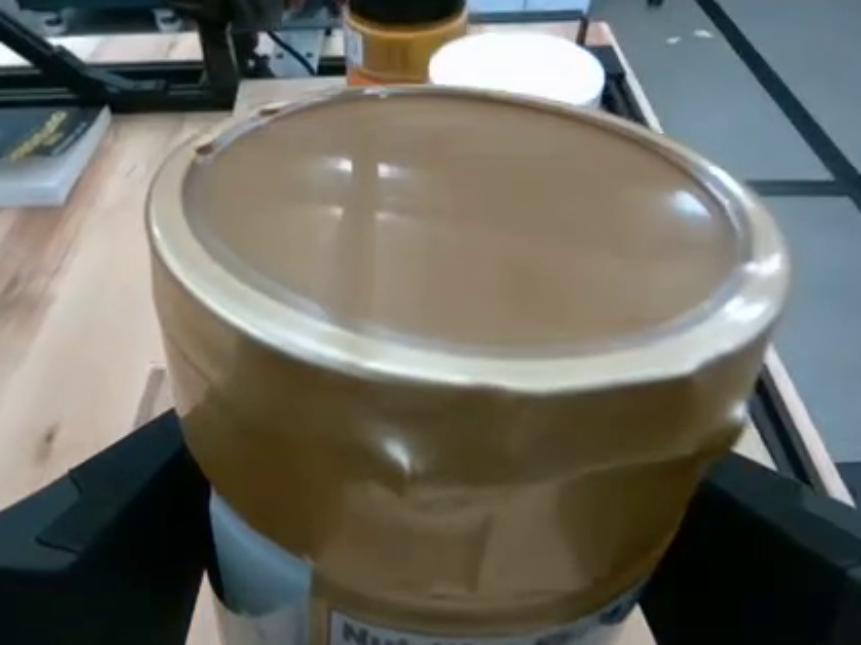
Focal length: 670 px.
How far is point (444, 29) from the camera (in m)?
0.240
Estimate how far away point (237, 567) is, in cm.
7.5
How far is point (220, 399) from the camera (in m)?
0.061
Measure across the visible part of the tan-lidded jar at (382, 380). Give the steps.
Physical size ≈ 5.4 cm
Edges: (173, 380), (755, 380)
Size in pixels = 755 − 173 = 582 px
